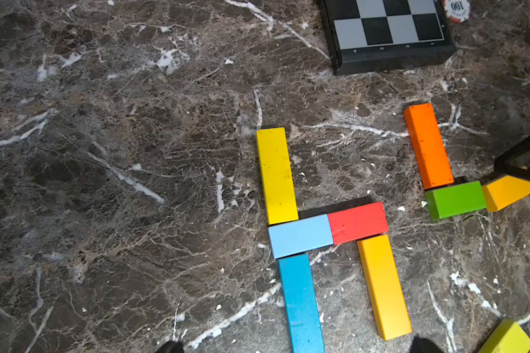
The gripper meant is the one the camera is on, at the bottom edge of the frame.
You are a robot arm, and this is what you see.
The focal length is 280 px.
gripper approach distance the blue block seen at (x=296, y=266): 14.6cm.
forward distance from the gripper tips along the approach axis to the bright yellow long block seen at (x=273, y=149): 20.9cm.
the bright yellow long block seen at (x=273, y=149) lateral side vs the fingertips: Left.
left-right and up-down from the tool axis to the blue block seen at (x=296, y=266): Right: 0.3cm and down: 9.1cm.
